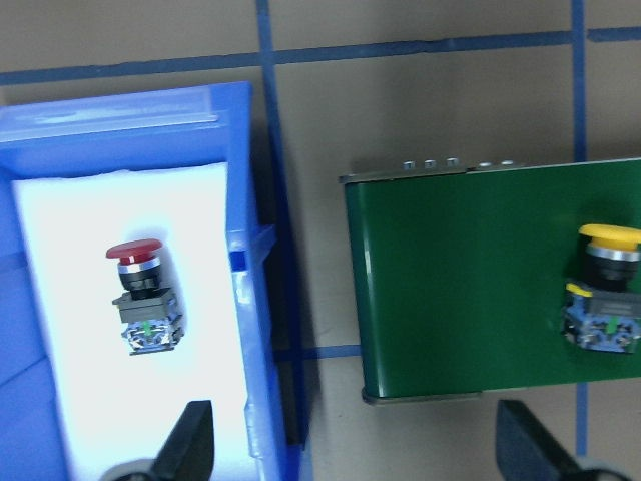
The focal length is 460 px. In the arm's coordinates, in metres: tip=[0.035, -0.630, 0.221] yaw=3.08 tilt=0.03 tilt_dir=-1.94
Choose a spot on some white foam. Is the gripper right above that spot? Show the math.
White foam: pixel (121, 401)
Going straight down, the gripper lands at: (338, 289)
Gap right in the picture ≈ -0.172 m
Gap up in the picture ≈ -0.080 m
Picture right, in the arm's axes = (cos(yaw), sin(yaw)) = (cos(3.08), sin(3.08)) = (-0.998, 0.062)
Picture up, in the arm's axes = (-sin(yaw), cos(yaw)) = (-0.062, -0.998)
Move = gap right * picture right + gap up * picture up = -0.172 * (-0.998, 0.062) + (-0.080) * (-0.062, -0.998) = (0.177, 0.069) m
Goal = tip + move = (0.035, -0.630) + (0.177, 0.069) = (0.212, -0.561) m
Distance to move = sqrt(0.177^2 + 0.069^2) = 0.190 m
Lined up (within 0.02 m)? 0.190 >= 0.02, so no
